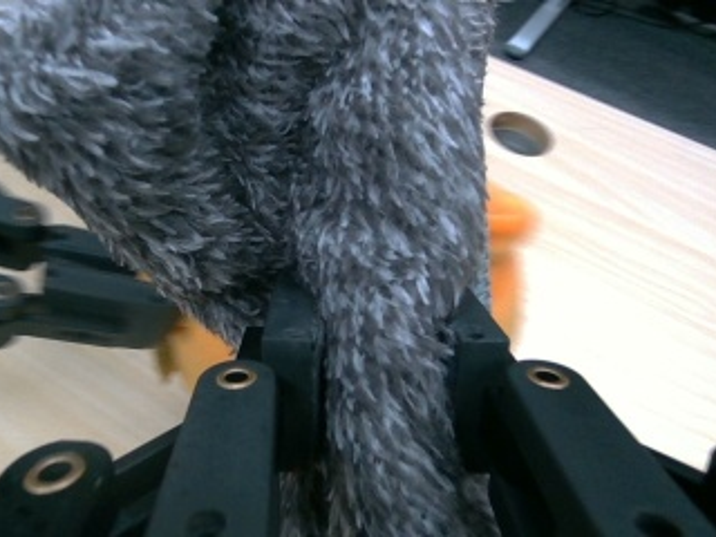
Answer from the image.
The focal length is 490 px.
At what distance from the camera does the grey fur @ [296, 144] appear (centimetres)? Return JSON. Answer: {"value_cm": 8.9}
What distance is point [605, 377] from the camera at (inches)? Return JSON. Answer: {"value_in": 10.9}
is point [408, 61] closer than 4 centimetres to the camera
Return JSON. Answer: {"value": false}
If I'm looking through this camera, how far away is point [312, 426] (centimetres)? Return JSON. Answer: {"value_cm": 7.5}
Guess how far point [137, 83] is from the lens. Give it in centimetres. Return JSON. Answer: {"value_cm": 7.2}
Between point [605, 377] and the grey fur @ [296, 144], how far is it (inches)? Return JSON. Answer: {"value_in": 9.9}
